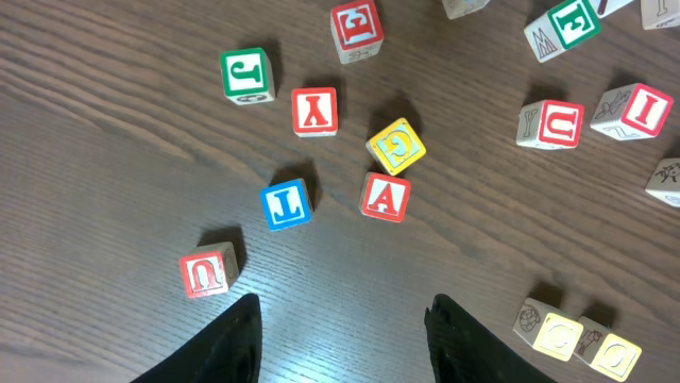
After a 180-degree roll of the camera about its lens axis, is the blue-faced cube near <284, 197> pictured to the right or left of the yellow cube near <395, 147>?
Right.
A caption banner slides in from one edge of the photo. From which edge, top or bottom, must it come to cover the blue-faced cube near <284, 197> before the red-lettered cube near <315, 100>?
Bottom.
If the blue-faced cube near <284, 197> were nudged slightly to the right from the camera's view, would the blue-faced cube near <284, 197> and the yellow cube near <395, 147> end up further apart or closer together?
Closer together.
